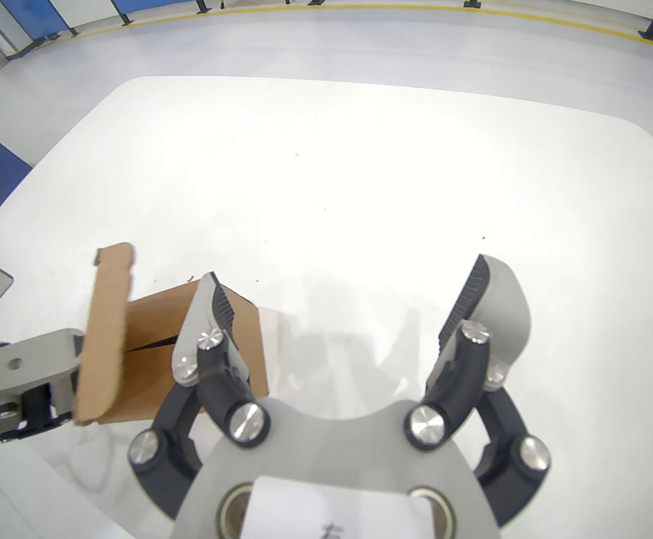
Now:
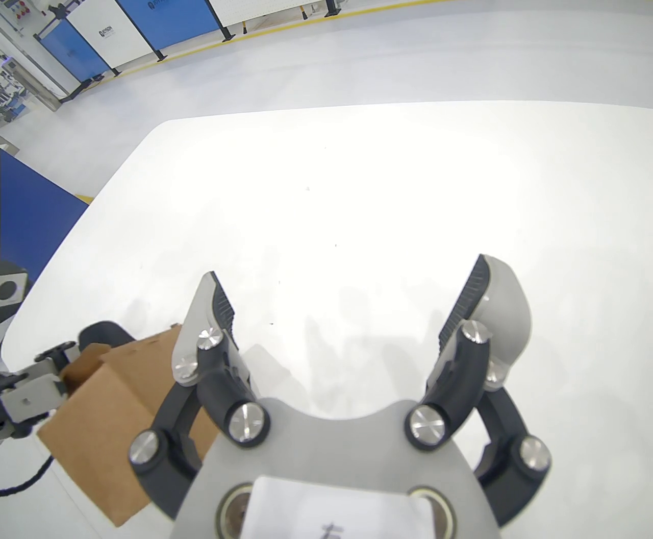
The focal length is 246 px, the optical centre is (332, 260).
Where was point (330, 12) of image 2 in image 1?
[314, 1]
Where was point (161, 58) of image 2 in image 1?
[127, 22]
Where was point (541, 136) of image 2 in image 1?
[514, 125]
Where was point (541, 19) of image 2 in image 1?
[510, 38]
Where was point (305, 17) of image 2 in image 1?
[287, 2]
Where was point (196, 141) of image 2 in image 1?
[173, 98]
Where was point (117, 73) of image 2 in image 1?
[75, 34]
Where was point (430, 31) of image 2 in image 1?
[409, 35]
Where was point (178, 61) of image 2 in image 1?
[145, 27]
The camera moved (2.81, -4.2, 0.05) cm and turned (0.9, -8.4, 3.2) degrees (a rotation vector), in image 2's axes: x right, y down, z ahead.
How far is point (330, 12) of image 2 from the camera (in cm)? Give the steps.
Match in image 1: (314, 1)
Lens distortion: too large to triangulate
Depth by eye ≈ 251.7 cm
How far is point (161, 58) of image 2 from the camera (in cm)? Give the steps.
Match in image 1: (127, 22)
Lens distortion: too large to triangulate
Depth by eye ≈ 352.9 cm
